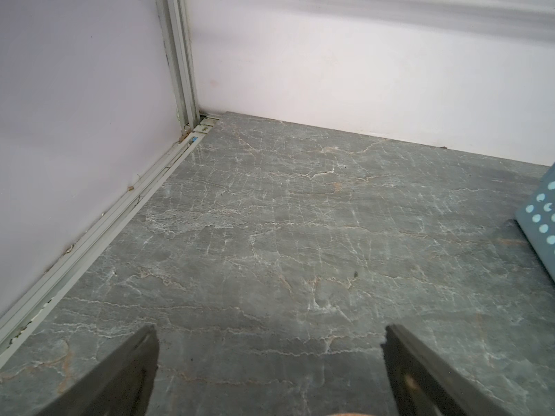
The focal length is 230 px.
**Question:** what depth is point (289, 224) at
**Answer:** About 10.3 inches from the camera.

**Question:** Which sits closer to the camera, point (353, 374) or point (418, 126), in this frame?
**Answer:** Point (353, 374) sits closer.

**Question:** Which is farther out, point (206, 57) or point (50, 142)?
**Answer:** That would be point (206, 57).

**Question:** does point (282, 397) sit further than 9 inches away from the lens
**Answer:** no

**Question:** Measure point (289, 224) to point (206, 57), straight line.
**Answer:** About 13.1 inches.

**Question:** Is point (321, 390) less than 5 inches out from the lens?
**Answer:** no

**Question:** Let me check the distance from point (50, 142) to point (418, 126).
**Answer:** I'd say 20.0 inches.

